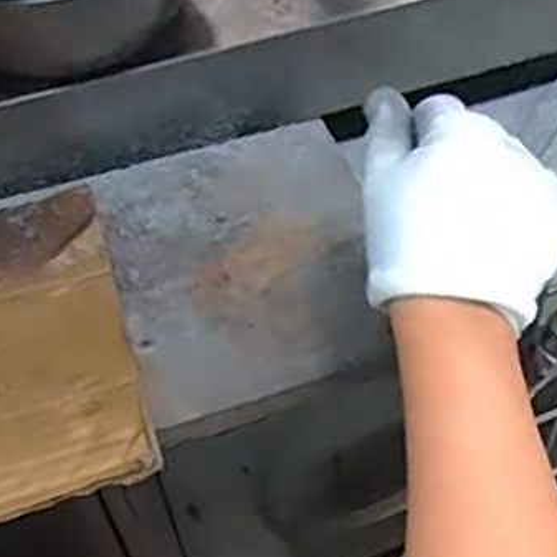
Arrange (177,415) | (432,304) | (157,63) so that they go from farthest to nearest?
(157,63) → (177,415) → (432,304)

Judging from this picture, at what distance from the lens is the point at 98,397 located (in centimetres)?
51.0

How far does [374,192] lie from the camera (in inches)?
17.44

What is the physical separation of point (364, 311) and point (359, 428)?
37.4 centimetres

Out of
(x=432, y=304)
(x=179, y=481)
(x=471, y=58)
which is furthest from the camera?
(x=179, y=481)

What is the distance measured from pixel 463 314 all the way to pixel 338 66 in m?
0.294

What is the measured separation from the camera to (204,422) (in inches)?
20.19

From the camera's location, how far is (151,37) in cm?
60.4

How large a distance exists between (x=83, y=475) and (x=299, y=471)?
459mm

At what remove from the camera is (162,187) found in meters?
0.622

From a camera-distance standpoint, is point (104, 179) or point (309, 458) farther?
point (309, 458)

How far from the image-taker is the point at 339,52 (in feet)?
2.108

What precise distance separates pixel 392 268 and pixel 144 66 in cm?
25.9

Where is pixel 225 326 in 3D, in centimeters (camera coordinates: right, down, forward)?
(-3.0, 2.8, 55.0)

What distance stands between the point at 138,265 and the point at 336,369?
139mm

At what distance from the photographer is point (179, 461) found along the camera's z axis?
2.747 ft

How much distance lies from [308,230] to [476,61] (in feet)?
0.674

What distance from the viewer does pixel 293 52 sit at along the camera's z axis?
636 mm

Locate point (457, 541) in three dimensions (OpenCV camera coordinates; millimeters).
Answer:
(68, 99, 356)

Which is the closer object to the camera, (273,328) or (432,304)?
(432,304)

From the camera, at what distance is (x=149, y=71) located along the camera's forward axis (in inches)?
24.15

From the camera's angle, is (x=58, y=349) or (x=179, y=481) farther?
(x=179, y=481)

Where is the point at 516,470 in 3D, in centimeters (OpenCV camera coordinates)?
(9.1, 7.3, 36.0)
